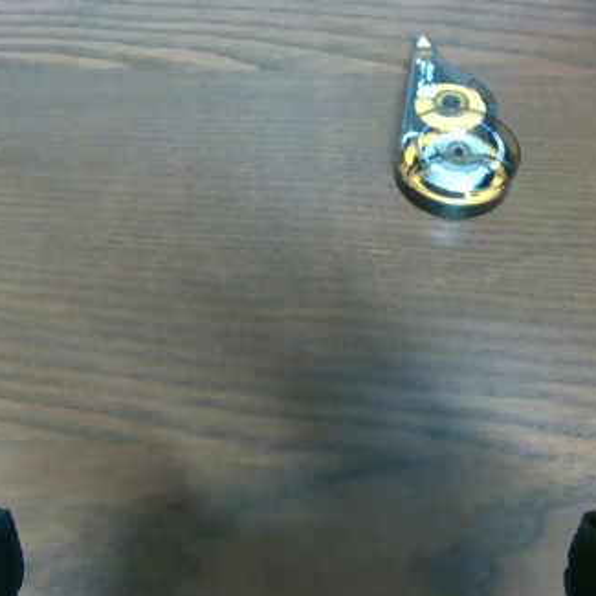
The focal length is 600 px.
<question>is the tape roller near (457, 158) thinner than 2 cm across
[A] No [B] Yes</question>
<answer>A</answer>
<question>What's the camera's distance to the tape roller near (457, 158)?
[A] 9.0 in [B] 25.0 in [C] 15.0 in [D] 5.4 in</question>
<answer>A</answer>
